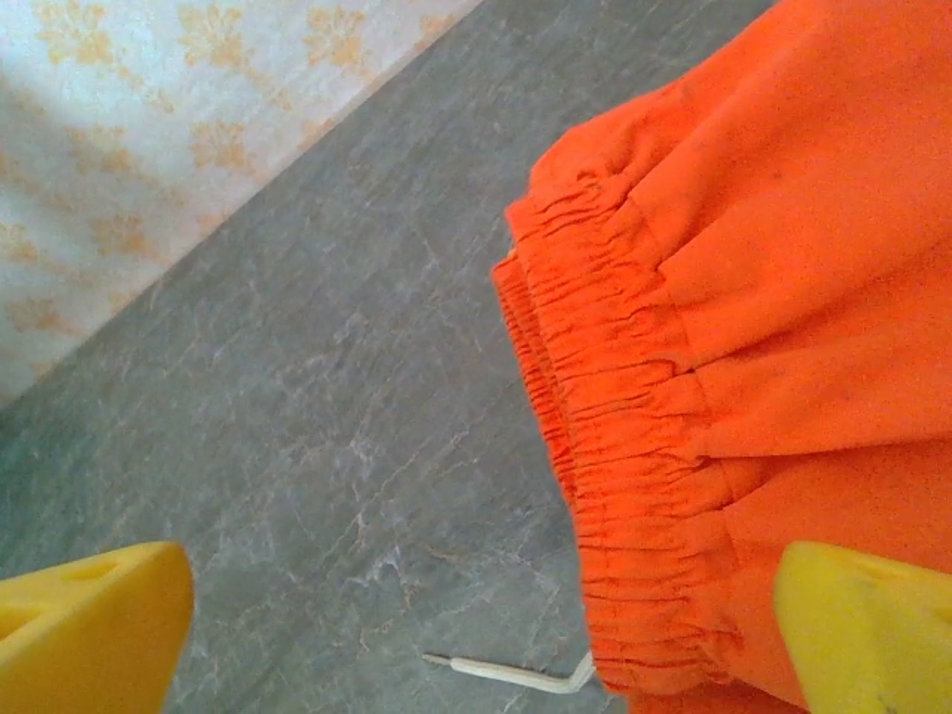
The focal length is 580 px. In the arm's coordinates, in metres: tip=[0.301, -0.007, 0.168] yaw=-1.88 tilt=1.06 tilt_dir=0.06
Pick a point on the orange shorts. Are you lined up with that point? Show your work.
Orange shorts: pixel (744, 298)
Going straight down, the gripper lands at: (636, 604)
Offset right in the picture ≈ 0.041 m
Offset up in the picture ≈ 0.077 m
Picture right, in the arm's axes = (cos(yaw), sin(yaw)) = (cos(-1.88), sin(-1.88)) = (-0.304, -0.953)
Picture up, in the arm's axes = (-sin(yaw), cos(yaw)) = (0.953, -0.304)
Move = offset right * picture right + offset up * picture up = 0.041 * (-0.304, -0.953) + 0.077 * (0.953, -0.304) = (0.061, -0.062) m
Target = tip + move = (0.301, -0.007) + (0.061, -0.062) = (0.362, -0.069) m
Length of the move = sqrt(0.061^2 + (-0.062)^2) = 0.087 m
Lined up (within 0.02 m)? 0.087 >= 0.02, so no
